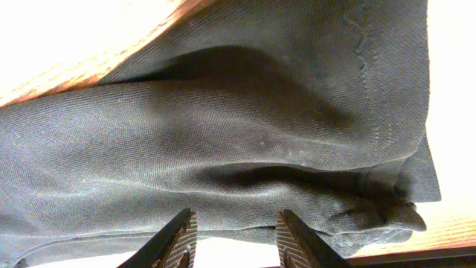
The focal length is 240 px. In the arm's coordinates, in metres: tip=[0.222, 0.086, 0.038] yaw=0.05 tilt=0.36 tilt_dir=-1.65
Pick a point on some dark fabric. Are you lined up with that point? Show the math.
Dark fabric: at (255, 119)
Spot straight below the gripper: (239, 159)
Offset right in the image ~ 0.006 m
Offset up in the image ~ 0.023 m
Image right, in the arm's axes = (cos(yaw), sin(yaw)) = (cos(0.05), sin(0.05)) = (0.999, 0.050)
Image up, in the arm's axes = (-sin(yaw), cos(yaw)) = (-0.050, 0.999)
Move = offset right * image right + offset up * image up = 0.006 * (0.999, 0.050) + 0.023 * (-0.050, 0.999) = (0.005, 0.023) m
New position = tip + move = (0.222, 0.086) + (0.005, 0.023) = (0.227, 0.109) m
Distance to move = sqrt(0.005**2 + 0.023**2) = 0.024 m
Lined up (within 0.02 m)? 0.024 >= 0.02, so no
